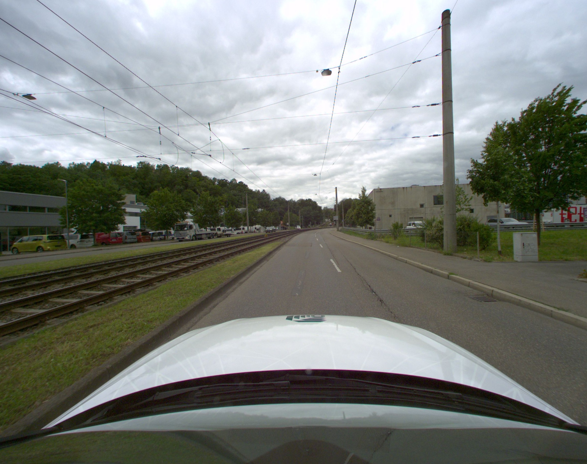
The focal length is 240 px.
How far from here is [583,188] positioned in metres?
11.4

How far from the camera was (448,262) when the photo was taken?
8.71m

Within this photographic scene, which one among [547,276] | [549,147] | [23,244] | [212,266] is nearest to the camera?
[547,276]

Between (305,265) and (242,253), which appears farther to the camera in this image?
(242,253)

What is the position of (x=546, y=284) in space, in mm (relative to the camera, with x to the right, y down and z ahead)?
(5680, 1164, 5162)

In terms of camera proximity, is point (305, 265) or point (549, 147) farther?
point (549, 147)

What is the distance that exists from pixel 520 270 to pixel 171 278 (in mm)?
10342

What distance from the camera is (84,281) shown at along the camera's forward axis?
25.2 ft

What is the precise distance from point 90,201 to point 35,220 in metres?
13.3

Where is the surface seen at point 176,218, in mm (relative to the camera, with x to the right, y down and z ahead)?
(-18119, -2028, 37801)

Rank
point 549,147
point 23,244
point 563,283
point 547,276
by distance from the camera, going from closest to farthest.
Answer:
point 563,283
point 547,276
point 549,147
point 23,244

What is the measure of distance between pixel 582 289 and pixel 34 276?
1534 cm

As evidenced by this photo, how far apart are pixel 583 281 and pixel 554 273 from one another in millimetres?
1063

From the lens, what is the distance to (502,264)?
770 centimetres

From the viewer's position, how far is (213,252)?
48.1 feet

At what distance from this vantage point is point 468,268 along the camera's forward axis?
7395 mm

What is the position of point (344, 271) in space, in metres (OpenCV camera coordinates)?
(1.74, 1.31, 8.11)

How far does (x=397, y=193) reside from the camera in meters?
40.3

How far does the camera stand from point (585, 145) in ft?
37.6

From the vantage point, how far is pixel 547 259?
8.56 metres

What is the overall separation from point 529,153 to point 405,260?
1337 cm

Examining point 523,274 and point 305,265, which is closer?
point 523,274

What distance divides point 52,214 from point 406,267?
4616 cm
